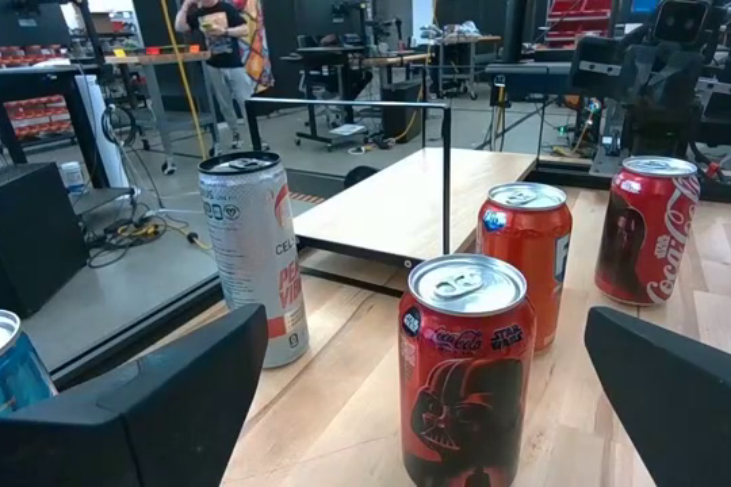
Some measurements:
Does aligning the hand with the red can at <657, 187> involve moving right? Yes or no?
Yes.
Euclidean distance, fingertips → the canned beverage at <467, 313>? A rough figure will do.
The canned beverage at <467, 313> sits 8cm from the gripper's fingertips.
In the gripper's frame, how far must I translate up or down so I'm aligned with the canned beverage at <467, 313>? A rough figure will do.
In the end effector's frame, the vertical correction needed to align with the canned beverage at <467, 313> is 3cm down.
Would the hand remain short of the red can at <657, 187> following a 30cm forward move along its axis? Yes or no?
No.
